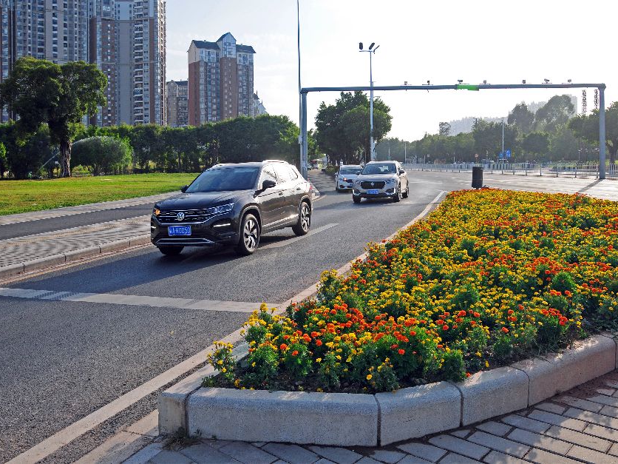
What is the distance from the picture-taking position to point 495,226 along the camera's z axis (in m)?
10.1

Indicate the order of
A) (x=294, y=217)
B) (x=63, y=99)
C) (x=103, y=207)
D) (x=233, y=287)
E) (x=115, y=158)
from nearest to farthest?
1. (x=233, y=287)
2. (x=294, y=217)
3. (x=103, y=207)
4. (x=63, y=99)
5. (x=115, y=158)

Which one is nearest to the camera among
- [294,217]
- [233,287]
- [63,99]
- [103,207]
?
[233,287]

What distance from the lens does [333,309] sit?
4966 millimetres

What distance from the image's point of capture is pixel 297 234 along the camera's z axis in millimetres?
14092

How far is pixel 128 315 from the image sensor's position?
6.79 metres

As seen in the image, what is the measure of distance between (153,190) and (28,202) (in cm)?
854

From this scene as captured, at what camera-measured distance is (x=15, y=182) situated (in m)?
42.3

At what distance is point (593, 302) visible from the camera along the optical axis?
549 cm

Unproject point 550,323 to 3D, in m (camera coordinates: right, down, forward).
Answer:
(1.69, 0.64, 4.57)

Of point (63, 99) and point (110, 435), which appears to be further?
point (63, 99)

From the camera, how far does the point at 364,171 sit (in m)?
26.4

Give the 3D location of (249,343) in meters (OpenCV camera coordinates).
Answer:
(-0.40, 0.76, 4.41)

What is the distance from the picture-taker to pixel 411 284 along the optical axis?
622 centimetres

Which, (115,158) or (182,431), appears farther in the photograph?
(115,158)

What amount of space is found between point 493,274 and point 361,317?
211 centimetres

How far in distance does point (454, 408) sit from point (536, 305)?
184 cm

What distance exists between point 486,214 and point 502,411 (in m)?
8.66

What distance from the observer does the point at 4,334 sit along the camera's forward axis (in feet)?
20.1

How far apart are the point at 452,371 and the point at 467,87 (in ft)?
118

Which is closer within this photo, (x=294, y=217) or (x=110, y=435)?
(x=110, y=435)

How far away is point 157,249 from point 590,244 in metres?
7.73

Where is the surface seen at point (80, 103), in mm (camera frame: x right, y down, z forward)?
(-19110, -10681, 54172)
